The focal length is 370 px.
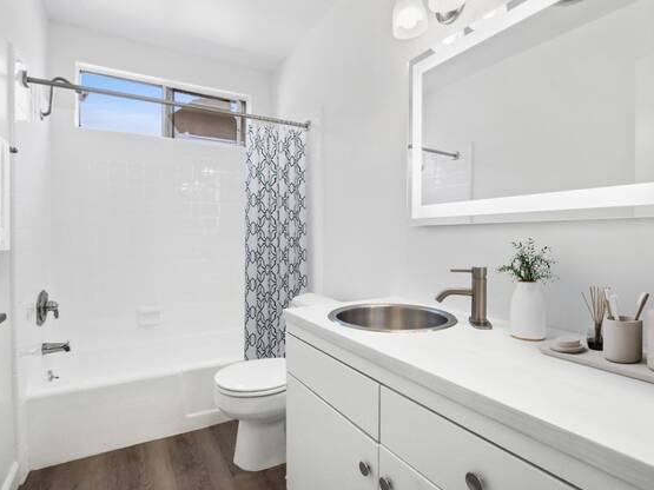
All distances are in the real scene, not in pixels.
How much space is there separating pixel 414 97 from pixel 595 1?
703 millimetres

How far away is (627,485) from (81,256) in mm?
3028

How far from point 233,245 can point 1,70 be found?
1876mm

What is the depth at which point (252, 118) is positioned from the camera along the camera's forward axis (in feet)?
7.64

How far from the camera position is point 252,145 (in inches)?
93.6

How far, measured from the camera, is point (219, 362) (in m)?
2.30

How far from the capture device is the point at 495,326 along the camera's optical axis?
1.22 meters

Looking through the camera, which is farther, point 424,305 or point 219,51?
point 219,51

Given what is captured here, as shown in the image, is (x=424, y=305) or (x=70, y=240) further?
(x=70, y=240)

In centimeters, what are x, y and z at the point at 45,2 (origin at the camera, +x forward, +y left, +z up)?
(230, 178, 153)

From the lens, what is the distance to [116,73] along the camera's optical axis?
9.04 ft

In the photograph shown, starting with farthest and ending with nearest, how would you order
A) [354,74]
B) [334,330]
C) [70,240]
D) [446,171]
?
[70,240] > [354,74] > [446,171] > [334,330]

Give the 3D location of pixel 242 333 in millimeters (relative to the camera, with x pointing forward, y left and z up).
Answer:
(3144, 730, -764)

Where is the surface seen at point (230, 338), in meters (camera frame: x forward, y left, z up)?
(3.12, 0.83, -0.80)

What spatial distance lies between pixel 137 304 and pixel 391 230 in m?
2.11

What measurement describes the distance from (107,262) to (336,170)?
183cm

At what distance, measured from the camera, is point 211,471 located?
1.82m

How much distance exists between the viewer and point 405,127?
5.65 feet

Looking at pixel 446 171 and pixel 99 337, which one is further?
pixel 99 337

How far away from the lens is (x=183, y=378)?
217 cm

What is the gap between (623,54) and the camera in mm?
987

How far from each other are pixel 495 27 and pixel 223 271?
2.55 metres

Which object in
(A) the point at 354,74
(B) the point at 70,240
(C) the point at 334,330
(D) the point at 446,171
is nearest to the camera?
(C) the point at 334,330
